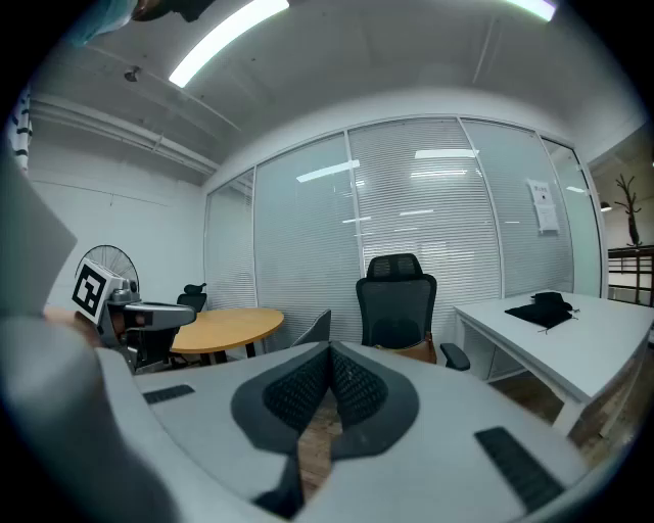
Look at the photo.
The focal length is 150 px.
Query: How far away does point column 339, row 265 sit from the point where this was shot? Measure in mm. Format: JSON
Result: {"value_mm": 1255}
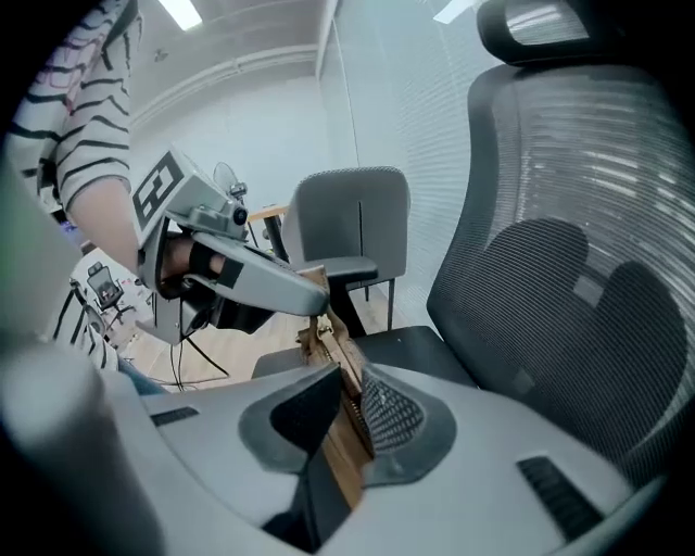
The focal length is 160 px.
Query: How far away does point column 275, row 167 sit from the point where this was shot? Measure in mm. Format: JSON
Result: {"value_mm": 1965}
